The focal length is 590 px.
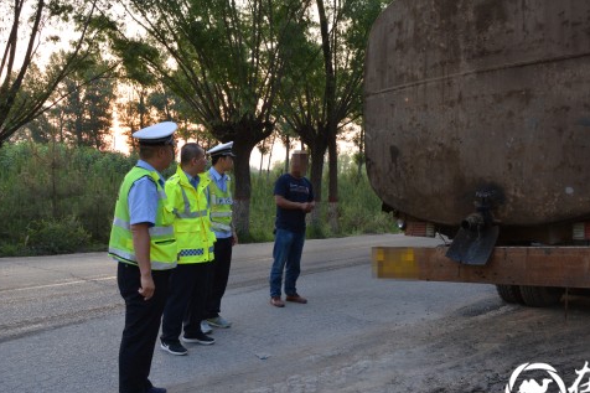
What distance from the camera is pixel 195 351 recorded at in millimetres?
5146

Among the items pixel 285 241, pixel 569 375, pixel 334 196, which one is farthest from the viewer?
pixel 334 196

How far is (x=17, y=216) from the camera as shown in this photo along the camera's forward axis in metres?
15.1

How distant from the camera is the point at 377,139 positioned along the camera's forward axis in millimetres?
5961

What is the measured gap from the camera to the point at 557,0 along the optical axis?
459cm

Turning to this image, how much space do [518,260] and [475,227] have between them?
1.70 feet

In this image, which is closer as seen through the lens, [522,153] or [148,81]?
[522,153]

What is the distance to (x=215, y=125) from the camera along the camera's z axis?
54.1ft

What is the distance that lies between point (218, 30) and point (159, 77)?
243 cm

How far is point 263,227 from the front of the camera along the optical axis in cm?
1968

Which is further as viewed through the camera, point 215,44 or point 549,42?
point 215,44

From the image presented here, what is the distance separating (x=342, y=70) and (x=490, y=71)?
13817 millimetres

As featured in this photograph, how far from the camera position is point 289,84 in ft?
56.7

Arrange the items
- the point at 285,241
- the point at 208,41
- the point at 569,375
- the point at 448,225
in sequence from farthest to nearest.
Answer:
the point at 208,41, the point at 285,241, the point at 448,225, the point at 569,375

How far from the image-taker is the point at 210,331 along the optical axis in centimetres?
572

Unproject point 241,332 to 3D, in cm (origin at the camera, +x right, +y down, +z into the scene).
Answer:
(-52, 131, 576)

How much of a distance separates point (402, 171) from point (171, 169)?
22560 mm

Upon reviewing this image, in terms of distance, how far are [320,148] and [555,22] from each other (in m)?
15.3

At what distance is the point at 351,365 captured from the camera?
4.60 meters

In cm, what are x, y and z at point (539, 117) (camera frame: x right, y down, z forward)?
(199, -64, 472)

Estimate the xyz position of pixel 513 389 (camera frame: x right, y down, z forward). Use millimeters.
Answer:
(1471, 1300, 3944)

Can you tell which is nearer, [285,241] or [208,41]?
[285,241]

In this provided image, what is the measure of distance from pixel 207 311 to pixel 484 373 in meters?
2.81
